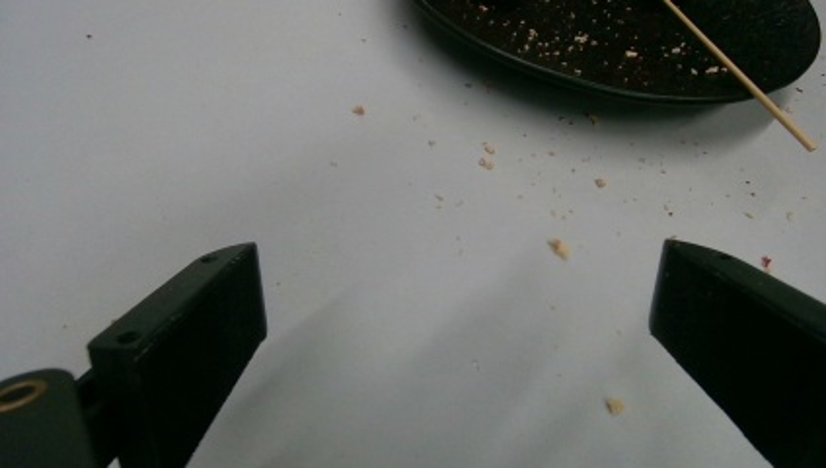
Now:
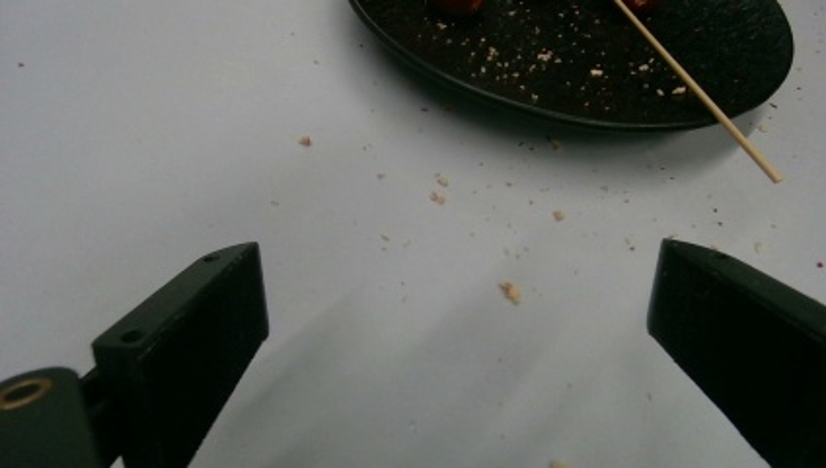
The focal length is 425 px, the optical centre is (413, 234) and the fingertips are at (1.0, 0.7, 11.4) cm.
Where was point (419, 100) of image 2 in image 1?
[463, 76]
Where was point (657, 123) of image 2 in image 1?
[695, 96]
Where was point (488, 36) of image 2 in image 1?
[527, 19]
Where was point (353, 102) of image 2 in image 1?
[401, 76]
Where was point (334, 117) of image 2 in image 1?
[383, 90]
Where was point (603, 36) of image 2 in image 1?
[635, 22]
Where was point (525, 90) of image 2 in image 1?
[566, 66]
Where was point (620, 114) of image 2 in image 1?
[658, 87]
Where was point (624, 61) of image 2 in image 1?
[656, 45]
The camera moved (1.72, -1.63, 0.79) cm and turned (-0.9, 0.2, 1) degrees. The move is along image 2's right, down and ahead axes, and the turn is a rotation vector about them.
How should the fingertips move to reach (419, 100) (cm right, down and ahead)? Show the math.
Same point in image 1: (463, 76)
Lens distortion: small
With the camera's turn undone = (463, 76) rotated by (0.9, -0.2, -1) degrees = (459, 68)
Disparity in x = 459 - 419 = 40 px
Pixels from centre = 459 - 413 = 46 px
Depth = (focal length * move right - pixels from centre * move ahead) / disparity = (425 * 1.72 - 46 * 0.79) / 40 = (731 - 36.34) / 40 = 694.66 / 40 = 17.4 cm
Right of the camera = (x - centre x) * depth / focal length = (419 - 413) * 17.4 / 425 = 0.2 cm
Down from the camera = (y - centre y) * depth / focal length = (100 - 234) * 17.4 / 425 = -5.5 cm
From the fingertips = (right, down, depth) - fingertips = (0.2, -5.5, 17.4) - (1.0, 0.7, 11.4) = (-0.8, -6.2, 6.0) cm
Is that point where the fingertips would close? no
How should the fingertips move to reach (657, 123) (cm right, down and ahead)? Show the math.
Same point in image 1: (695, 96)
Lens distortion: small
With the camera's turn undone = (695, 96) rotated by (0.9, -0.2, -1) degrees = (692, 84)
Disparity in y = 84 - 123 = -39 px
Pixels from centre = 84 - 234 = -150 px
Depth = (focal length * move down - pixels from centre * move ahead) / disparity = (425 * (-1.63) - (-150) * 0.79) / (-39) = (-692.75 - (-118.5)) / (-39) = -574.25 / (-39) = 14.7 cm
Right of the camera = (x - centre x) * depth / focal length = (657 - 413) * 14.7 / 425 = 8.4 cm
Down from the camera = (y - centre y) * depth / focal length = (123 - 234) * 14.7 / 425 = -3.8 cm
From the fingertips = (right, down, depth) - fingertips = (8.4, -3.8, 14.7) - (1.0, 0.7, 11.4) = (7.4, -4.5, 3.3) cm
Is that point where the fingertips would close? no
